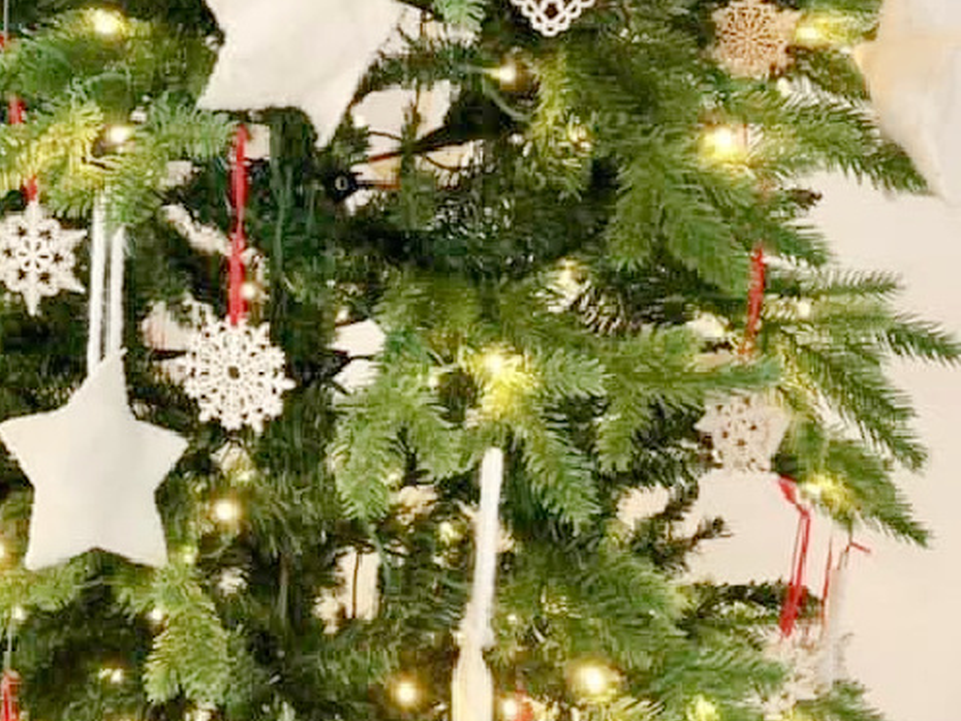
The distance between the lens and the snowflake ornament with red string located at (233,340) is 110 centimeters.
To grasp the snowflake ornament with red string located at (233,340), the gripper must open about 4 centimeters.
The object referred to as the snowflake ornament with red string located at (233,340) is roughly 13 centimeters long.
